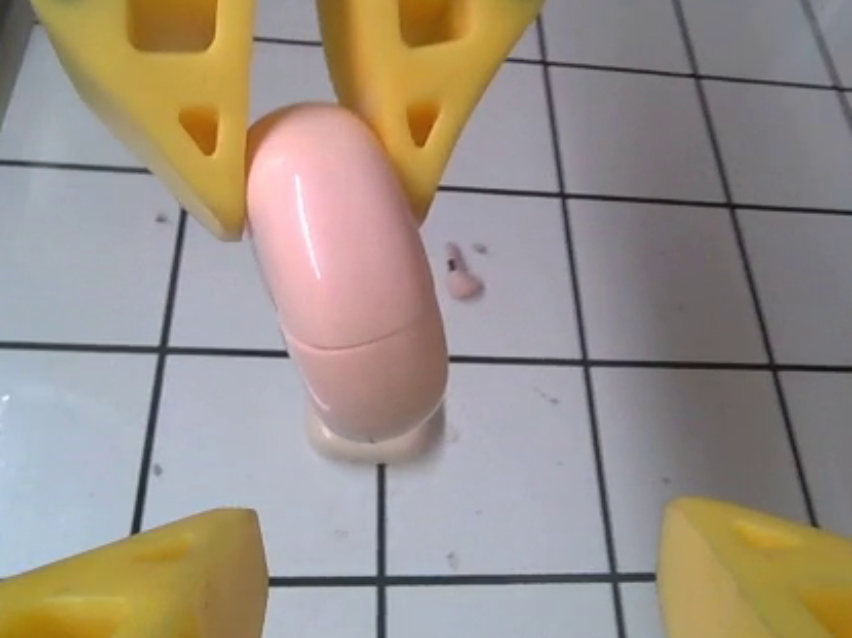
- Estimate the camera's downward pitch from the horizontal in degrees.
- Around 63 deg.
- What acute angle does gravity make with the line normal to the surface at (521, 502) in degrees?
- Around 0 deg.
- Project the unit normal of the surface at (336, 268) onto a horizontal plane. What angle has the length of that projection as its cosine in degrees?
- Around 58 deg.
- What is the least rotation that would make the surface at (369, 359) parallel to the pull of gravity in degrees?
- Around 33 deg.
